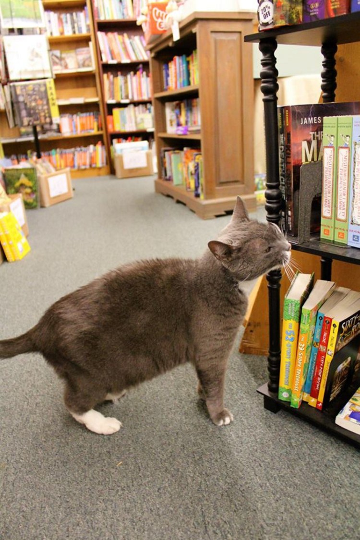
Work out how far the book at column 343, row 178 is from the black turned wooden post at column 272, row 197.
0.114 metres.
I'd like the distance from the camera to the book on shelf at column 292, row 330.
0.957 metres.
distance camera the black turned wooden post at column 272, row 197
0.923 metres.
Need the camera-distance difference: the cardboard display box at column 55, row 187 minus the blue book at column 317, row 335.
1.795 metres.
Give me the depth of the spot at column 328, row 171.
0.882 metres.
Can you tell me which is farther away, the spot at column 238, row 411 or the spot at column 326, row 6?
The spot at column 238, row 411.
